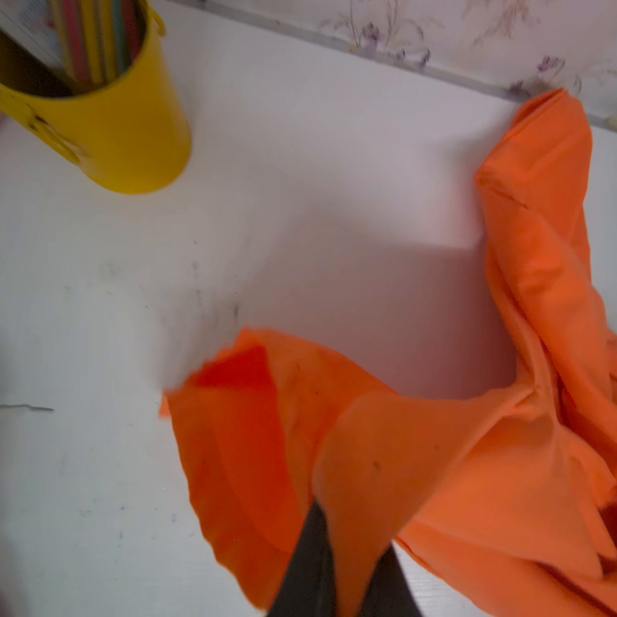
how should u move the fingers to reach the yellow cup (side, height, depth)
[cm] Format: JSON Positive means right and up and forward.
Answer: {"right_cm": -14.3, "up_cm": 8.1, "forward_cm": 17.7}
